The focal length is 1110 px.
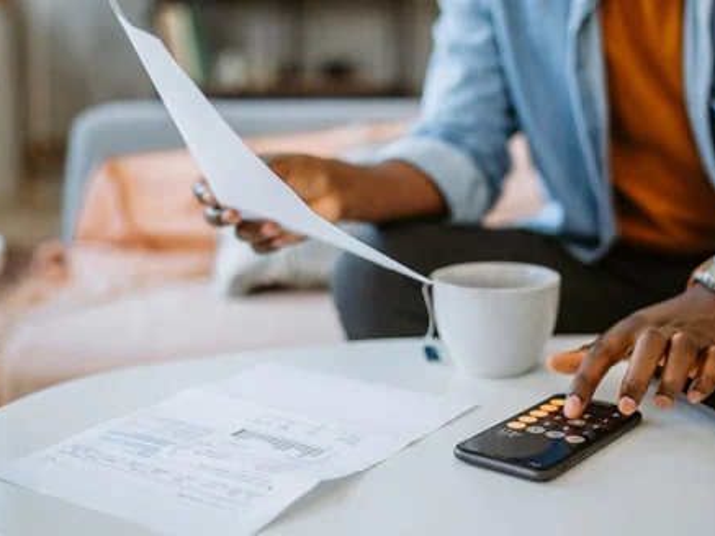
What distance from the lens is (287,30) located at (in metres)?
3.86

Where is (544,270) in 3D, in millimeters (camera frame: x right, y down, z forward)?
(134, 2, 793)

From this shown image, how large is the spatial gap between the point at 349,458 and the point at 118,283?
1085mm

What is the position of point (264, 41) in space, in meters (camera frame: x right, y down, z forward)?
(-0.32, -0.79, 3.88)

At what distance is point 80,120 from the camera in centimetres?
204

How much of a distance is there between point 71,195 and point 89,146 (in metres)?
0.09

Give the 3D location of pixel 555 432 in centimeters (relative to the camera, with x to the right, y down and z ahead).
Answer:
(11, 9, 62)

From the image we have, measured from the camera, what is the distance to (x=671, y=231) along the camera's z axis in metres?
1.14

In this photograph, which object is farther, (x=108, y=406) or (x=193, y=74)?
(x=193, y=74)

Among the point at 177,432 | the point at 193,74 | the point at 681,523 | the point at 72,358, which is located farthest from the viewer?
the point at 193,74

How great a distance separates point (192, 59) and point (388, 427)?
3058 mm

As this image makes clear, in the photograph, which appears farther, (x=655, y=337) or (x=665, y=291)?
(x=665, y=291)

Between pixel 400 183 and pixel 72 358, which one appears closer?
pixel 400 183

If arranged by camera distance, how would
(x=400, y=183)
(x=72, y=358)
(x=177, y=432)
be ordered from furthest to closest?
(x=72, y=358), (x=400, y=183), (x=177, y=432)

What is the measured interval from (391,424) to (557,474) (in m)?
0.12

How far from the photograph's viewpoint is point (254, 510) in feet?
1.73

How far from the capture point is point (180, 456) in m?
0.60

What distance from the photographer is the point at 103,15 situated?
3854 millimetres

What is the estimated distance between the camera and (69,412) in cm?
70

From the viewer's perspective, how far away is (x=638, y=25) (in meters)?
1.10

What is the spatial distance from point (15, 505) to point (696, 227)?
0.80 metres

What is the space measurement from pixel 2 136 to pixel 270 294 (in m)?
2.56

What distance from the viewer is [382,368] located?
2.58 feet
